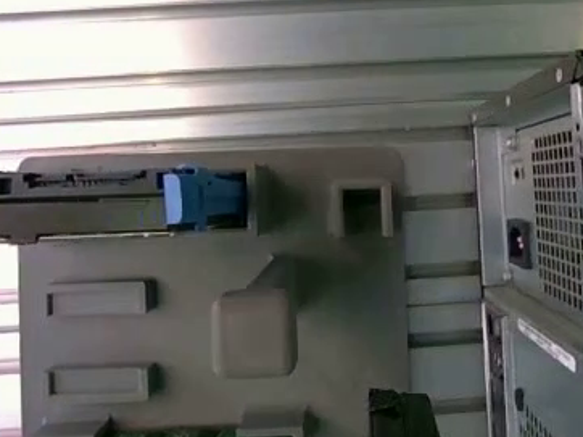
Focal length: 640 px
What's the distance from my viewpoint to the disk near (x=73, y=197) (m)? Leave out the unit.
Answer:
0.222
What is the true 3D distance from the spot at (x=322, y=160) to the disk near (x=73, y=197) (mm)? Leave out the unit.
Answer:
171
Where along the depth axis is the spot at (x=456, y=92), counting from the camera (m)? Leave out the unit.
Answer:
0.361
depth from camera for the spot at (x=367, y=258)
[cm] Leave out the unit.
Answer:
36.4
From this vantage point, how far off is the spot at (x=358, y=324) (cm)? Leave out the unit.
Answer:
36.6
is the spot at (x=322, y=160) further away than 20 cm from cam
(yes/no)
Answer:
Yes.
